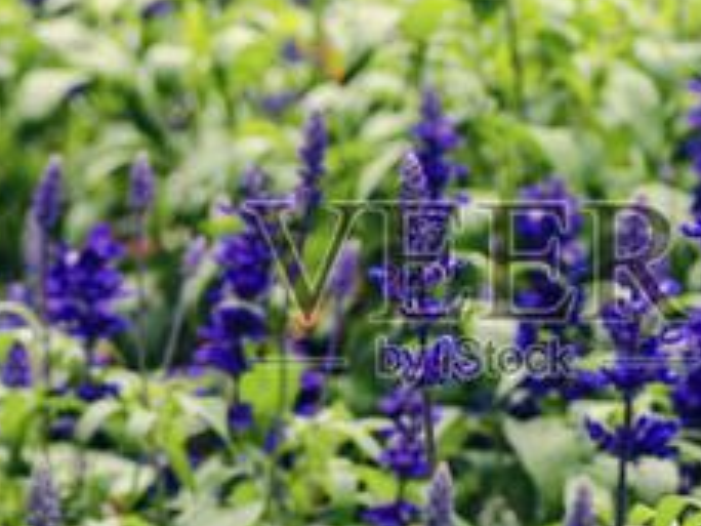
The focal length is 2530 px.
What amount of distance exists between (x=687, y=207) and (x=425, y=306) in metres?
1.51

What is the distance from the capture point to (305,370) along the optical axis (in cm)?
587

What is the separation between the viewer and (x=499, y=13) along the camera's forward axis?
6.88 m

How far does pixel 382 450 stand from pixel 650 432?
39.6 inches

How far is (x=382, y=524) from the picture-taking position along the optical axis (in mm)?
5387

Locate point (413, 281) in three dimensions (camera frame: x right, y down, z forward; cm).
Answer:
(14, 4, 549)

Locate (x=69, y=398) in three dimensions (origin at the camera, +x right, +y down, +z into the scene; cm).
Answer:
(-62, 30, 564)

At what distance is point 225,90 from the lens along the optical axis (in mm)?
7186

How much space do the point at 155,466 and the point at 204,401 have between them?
7.2 inches

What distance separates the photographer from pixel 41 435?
595cm

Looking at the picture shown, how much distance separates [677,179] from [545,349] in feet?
3.33

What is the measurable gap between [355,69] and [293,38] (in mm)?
243

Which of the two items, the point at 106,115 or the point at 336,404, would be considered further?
the point at 106,115

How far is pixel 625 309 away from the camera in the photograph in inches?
176

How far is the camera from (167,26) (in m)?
7.44

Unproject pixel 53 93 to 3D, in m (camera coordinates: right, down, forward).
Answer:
(-0.81, -0.46, 6.97)

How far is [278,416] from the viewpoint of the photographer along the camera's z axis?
5635 mm

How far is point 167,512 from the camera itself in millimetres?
5747

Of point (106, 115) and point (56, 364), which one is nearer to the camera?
point (56, 364)

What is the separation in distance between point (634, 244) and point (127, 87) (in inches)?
89.1
